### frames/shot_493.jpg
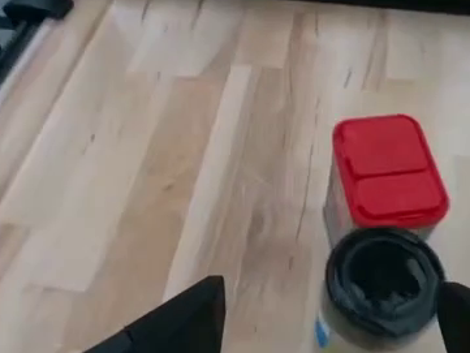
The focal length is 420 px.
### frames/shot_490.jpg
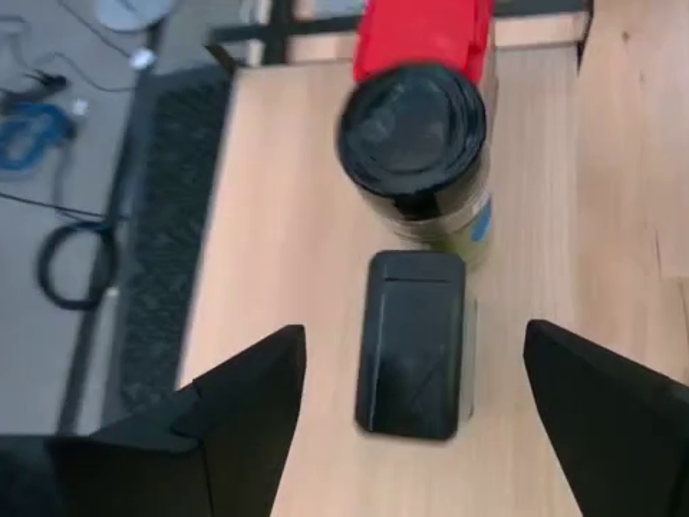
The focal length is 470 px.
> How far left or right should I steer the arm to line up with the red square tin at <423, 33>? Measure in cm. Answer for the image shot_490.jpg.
0.5 right
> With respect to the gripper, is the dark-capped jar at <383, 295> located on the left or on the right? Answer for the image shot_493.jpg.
right
